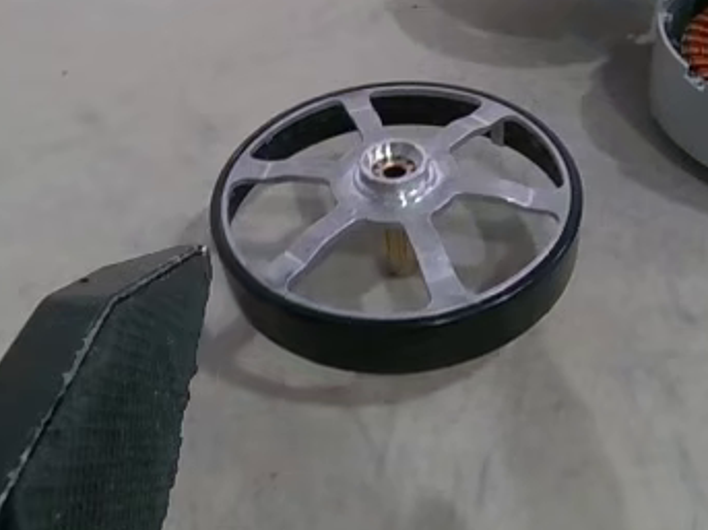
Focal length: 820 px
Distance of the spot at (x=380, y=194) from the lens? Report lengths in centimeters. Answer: 17.9
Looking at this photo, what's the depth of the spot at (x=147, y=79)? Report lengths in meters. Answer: 0.273
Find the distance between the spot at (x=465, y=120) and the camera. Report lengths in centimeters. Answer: 19.8
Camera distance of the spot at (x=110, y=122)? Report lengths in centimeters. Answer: 25.8
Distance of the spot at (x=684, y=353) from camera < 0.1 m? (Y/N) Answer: N
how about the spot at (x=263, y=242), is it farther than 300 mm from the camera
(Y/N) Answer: N
